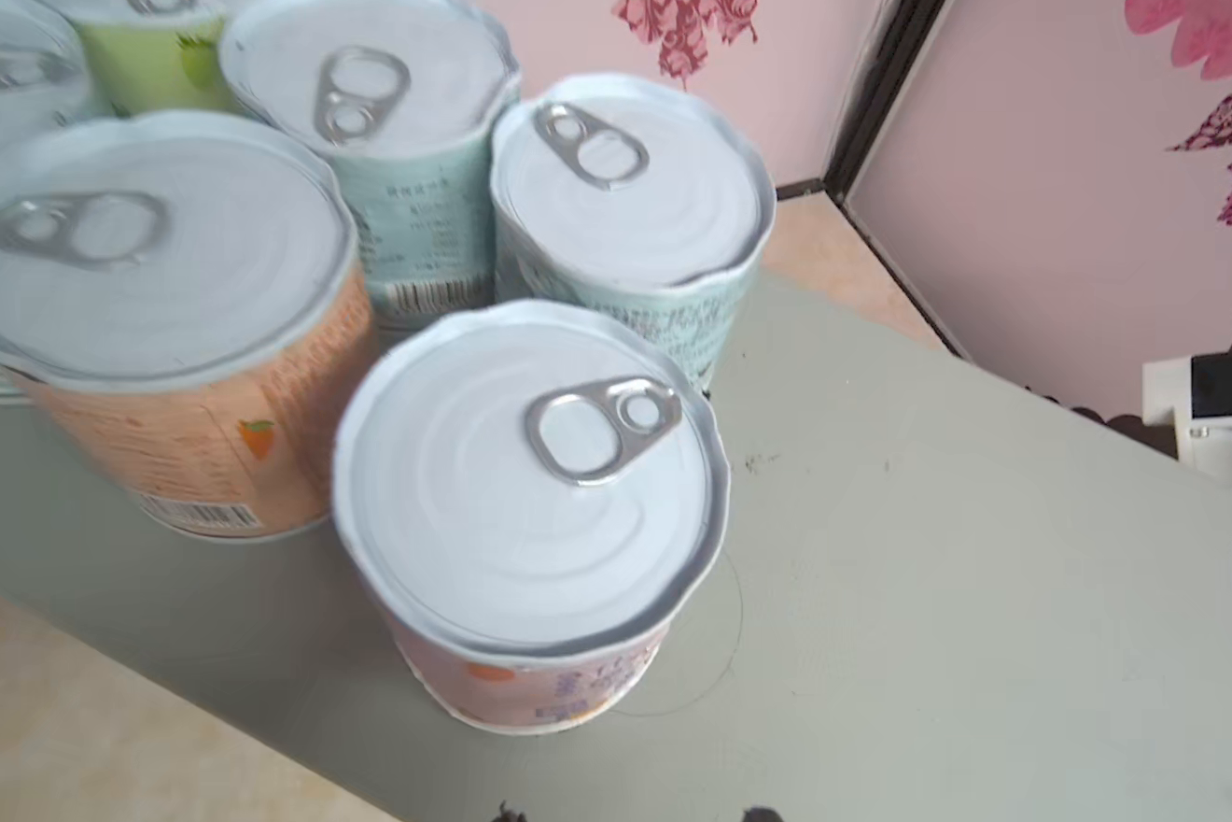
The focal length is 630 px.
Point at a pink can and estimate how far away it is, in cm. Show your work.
Position in the image: (526, 505)
Edge pixels: (373, 598), (713, 414)
Size in the image = √((713 − 373)² + (598 − 414)²) = 387 px
Real size ≈ 7.2 cm
Depth = focal length × real size / size in the image = 630 × 7.2 / 387 = 11.7 cm
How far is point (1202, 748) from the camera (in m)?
0.181
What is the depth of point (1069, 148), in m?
0.636
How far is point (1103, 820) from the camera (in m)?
0.167
